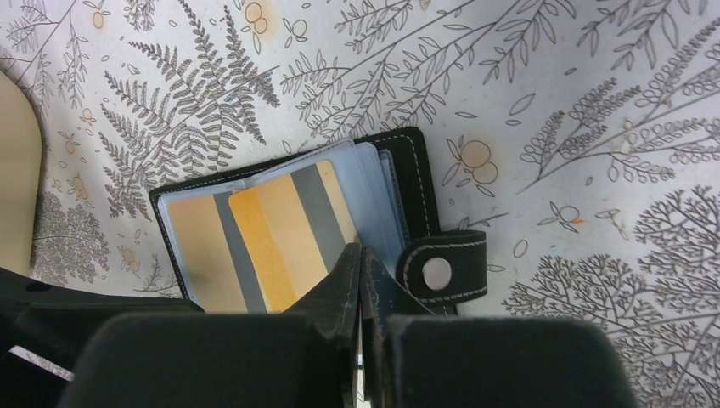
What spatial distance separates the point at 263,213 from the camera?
0.17m

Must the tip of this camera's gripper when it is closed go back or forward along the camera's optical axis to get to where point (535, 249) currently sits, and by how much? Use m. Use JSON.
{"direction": "back", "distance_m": 0.021}

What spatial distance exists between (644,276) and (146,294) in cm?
26.6

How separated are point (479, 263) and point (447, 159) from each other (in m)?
0.04

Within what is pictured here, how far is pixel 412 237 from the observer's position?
143 millimetres

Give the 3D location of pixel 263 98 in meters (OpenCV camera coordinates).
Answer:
(-0.044, -0.048, 0.161)

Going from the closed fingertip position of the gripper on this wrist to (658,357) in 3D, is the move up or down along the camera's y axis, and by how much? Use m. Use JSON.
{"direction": "down", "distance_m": 0.031}

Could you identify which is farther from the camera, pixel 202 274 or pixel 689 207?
pixel 202 274

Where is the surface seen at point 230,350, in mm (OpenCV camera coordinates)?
(-11, 12, 32)

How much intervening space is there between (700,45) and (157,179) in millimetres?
235

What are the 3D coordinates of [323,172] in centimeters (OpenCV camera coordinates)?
(-1.6, -1.4, 14.9)

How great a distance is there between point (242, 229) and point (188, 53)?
88mm

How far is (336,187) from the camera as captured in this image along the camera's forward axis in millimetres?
148

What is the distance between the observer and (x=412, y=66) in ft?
0.43

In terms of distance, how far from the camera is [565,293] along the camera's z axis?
0.420 ft

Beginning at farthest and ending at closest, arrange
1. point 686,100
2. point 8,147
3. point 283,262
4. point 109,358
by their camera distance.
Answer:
1. point 8,147
2. point 283,262
3. point 686,100
4. point 109,358

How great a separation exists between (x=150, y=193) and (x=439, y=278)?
17.3 cm

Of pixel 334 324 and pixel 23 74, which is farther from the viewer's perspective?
pixel 23 74

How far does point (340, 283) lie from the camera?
10.0cm

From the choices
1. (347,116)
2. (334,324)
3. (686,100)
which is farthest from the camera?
(347,116)

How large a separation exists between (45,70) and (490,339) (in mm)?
300

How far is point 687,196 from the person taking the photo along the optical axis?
10.7cm

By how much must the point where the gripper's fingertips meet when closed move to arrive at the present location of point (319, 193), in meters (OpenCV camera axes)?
(-0.017, -0.024, 0.002)

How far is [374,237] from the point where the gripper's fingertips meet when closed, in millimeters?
9

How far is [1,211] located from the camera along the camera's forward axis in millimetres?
243

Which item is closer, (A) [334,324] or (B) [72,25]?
(A) [334,324]

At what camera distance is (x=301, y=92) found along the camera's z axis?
153 mm
